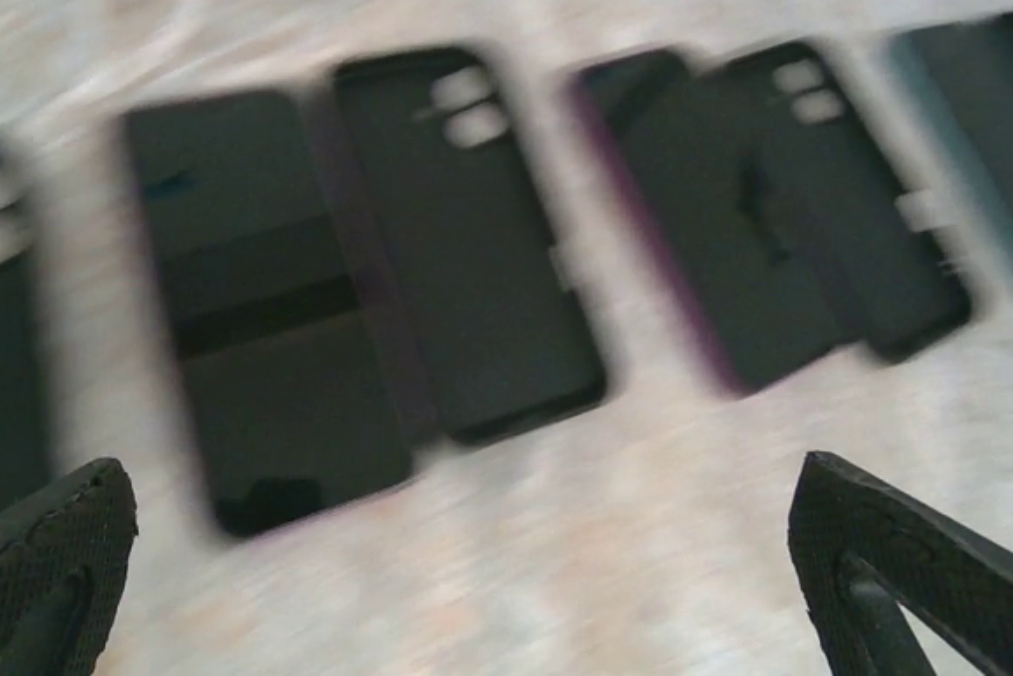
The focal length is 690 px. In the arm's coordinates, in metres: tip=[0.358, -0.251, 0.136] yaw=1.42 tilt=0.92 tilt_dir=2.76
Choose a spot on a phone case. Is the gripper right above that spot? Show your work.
Phone case: at (473, 237)
Spot straight below the gripper: (342, 528)
Error right in the picture ≈ 0.042 m
Error up in the picture ≈ 0.099 m
Picture right, in the arm's axes = (cos(yaw), sin(yaw)) = (cos(1.42), sin(1.42)) = (0.150, 0.989)
Picture up, in the arm's axes = (-sin(yaw), cos(yaw)) = (-0.989, 0.150)
Move = error right × picture right + error up × picture up = 0.042 × (0.150, 0.989) + 0.099 × (-0.989, 0.150) = (-0.092, 0.056) m
Target = tip + move = (0.358, -0.251) + (-0.092, 0.056) = (0.266, -0.195) m
Distance to move = √((-0.092)² + 0.056²) = 0.108 m
Lined up (within 0.02 m)? 0.108 ≥ 0.02, so no
